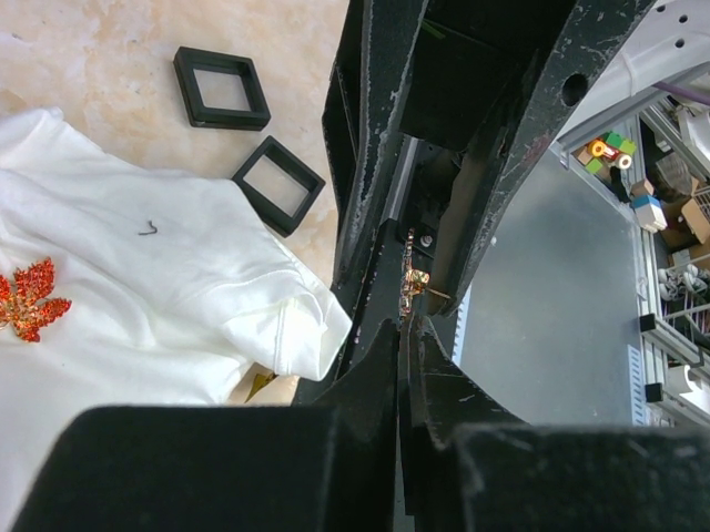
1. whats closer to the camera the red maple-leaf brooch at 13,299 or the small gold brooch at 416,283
small gold brooch
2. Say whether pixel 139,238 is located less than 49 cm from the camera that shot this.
yep
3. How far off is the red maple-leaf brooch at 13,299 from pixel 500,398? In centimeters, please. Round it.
45
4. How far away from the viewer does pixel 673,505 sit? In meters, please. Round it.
0.03
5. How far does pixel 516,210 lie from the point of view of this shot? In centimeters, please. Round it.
68
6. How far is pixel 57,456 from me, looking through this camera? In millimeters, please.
35
